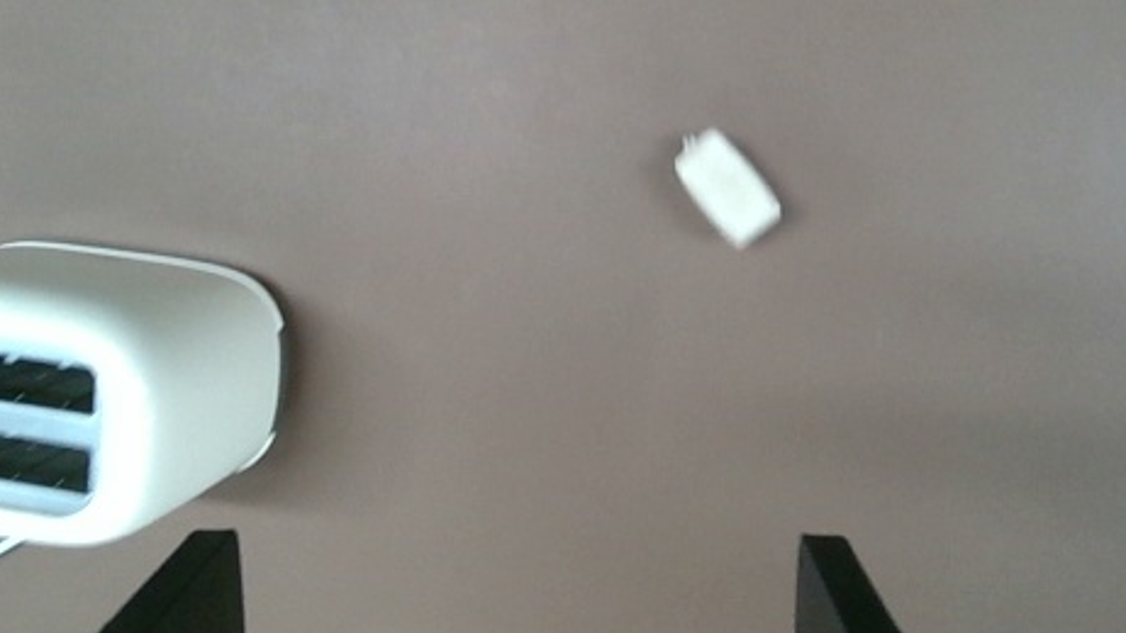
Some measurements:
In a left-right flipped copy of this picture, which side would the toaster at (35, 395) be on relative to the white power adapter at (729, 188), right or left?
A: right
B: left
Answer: A
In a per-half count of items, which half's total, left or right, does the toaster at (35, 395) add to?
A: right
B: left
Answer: B
